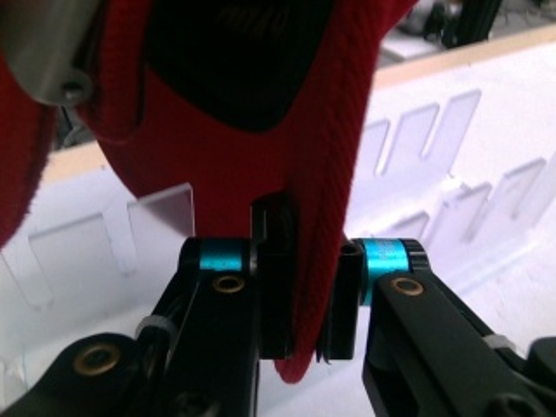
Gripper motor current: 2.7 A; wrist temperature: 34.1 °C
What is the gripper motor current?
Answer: The gripper motor current is 2.7 A.
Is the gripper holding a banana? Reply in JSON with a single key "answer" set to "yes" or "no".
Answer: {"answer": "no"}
Estimate the distance that separates the spot at column 9, row 42 and the red fabric seen at column 315, row 287. Say it as you would aloud.
Answer: eight centimetres
Camera distance of the red fabric seen at column 315, row 287? Say it as you would aloud.
Answer: eight centimetres
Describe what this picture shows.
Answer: A black two-fingered gripper with bright blue parts pinches the edge of a red fabric item, with a whitish translucent plastic bin with slots behind it.
